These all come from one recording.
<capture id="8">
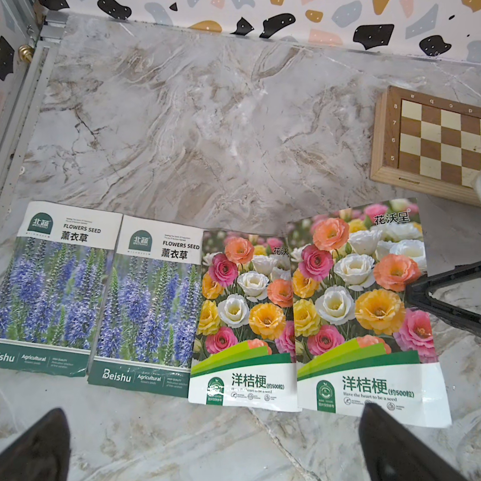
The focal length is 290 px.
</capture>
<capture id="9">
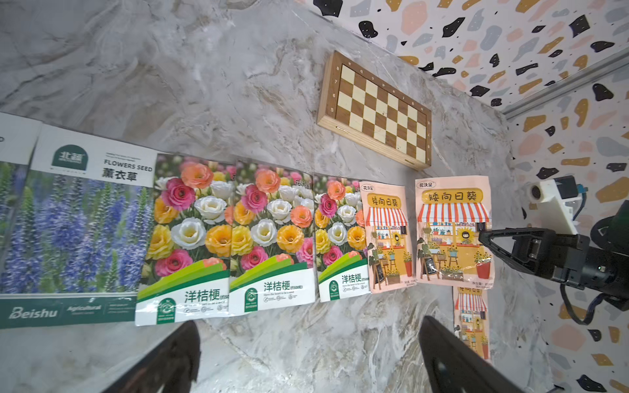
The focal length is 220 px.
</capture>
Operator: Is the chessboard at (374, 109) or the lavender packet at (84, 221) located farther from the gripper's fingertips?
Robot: the chessboard
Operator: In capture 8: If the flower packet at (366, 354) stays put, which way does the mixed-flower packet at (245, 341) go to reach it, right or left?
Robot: right
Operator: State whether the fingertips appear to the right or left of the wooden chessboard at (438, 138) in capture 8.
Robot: left
